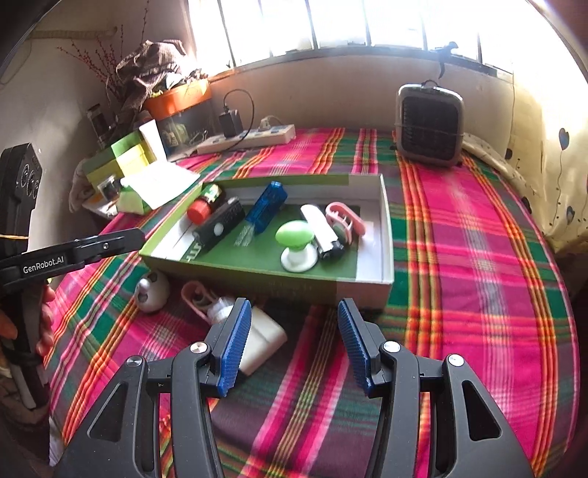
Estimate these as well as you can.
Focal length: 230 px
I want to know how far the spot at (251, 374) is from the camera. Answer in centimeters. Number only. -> 14.0
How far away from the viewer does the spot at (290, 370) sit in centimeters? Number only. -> 13.9
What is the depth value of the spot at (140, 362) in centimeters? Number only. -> 6.1
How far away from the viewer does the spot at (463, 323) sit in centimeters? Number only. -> 13.2
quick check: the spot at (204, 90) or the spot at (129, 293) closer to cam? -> spot at (129, 293)
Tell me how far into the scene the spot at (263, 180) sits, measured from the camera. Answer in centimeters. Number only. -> 27.5
